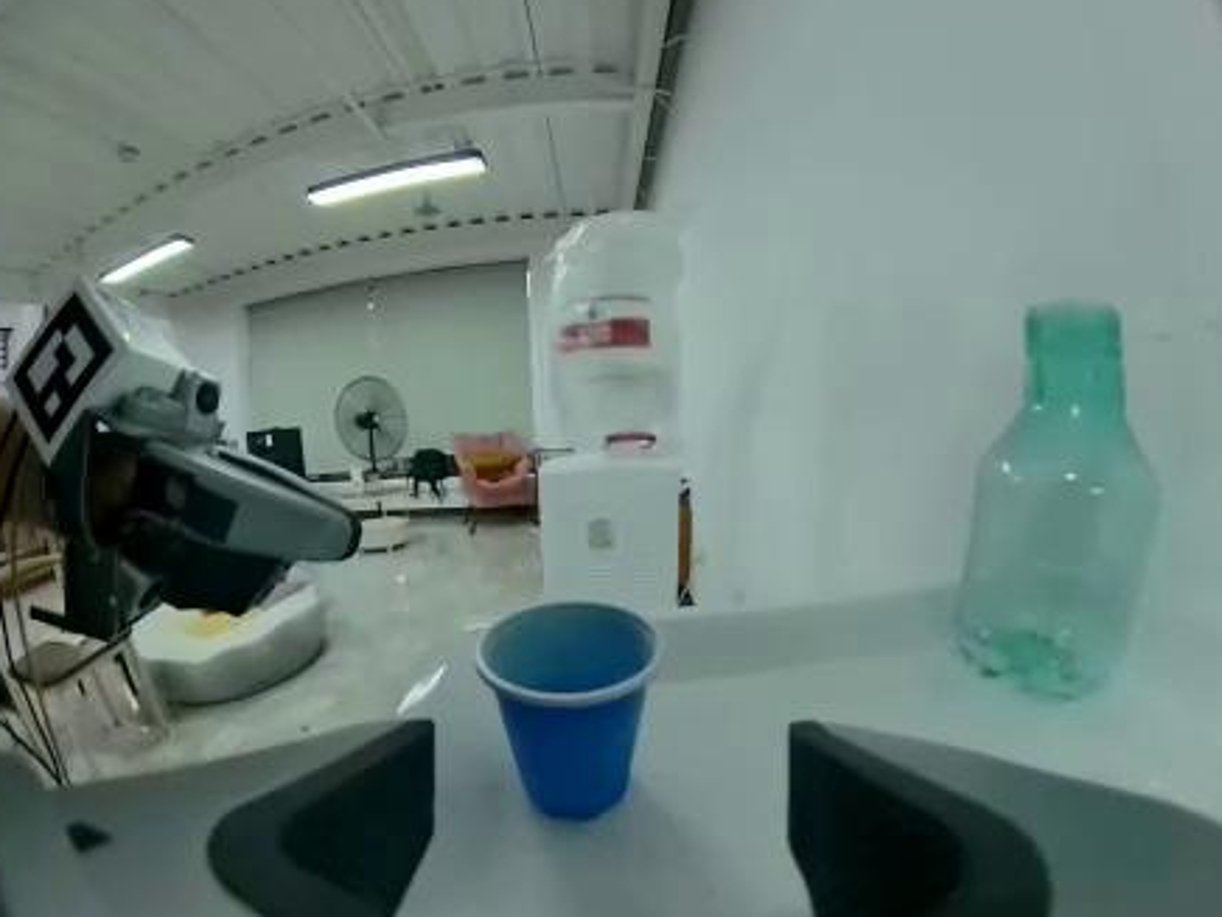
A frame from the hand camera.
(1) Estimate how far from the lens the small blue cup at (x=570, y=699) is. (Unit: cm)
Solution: 13cm.
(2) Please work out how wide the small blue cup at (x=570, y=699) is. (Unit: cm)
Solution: 5cm.
